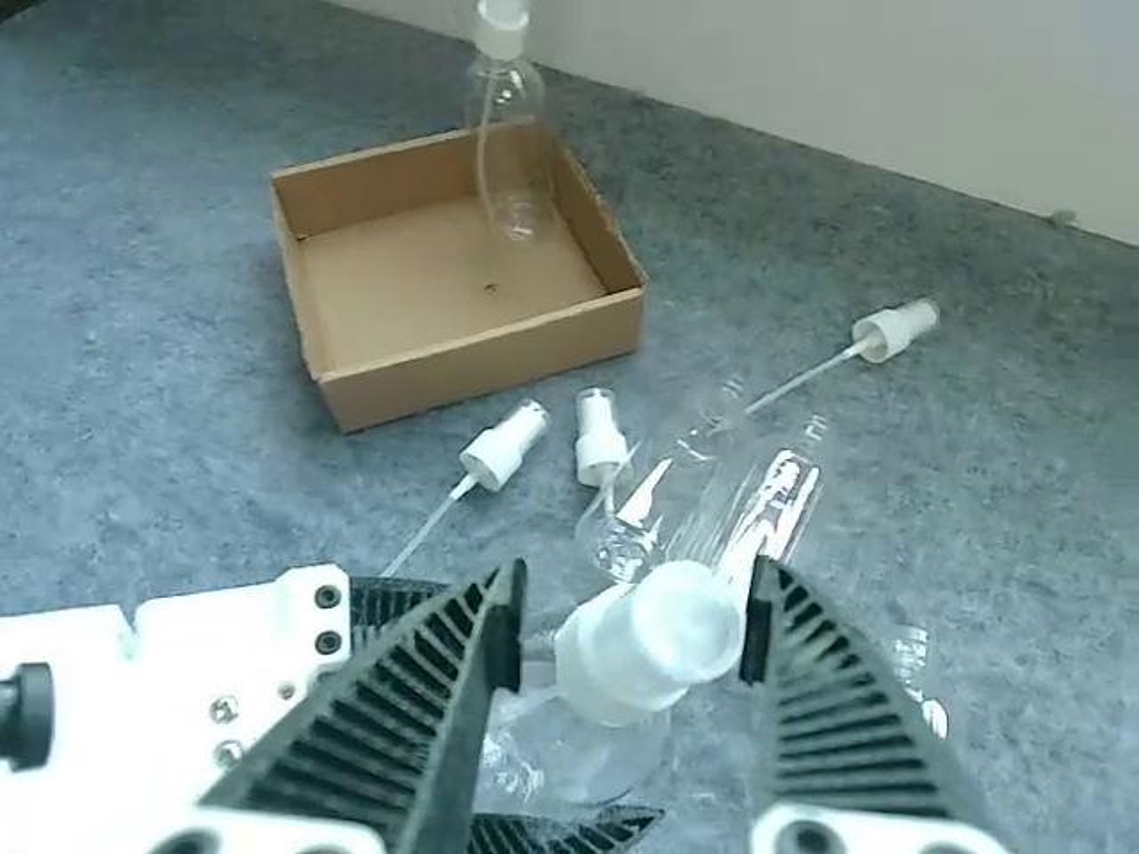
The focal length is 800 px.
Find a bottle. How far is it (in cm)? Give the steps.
Position in the image: (504, 107)
Opposite edges: (467, 125), (543, 116)
Size in the image = √((543 - 467)² + (125 - 116)²) = 77 px
Actual size ≈ 3.8 cm
Depth = focal length × actual size / size in the image = 800 × 3.8 / 77 = 39.5 cm
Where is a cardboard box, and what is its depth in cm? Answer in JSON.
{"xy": [424, 312], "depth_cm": 41.6}
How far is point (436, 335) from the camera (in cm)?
40.7
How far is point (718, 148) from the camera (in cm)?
49.1
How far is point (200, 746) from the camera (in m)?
0.152
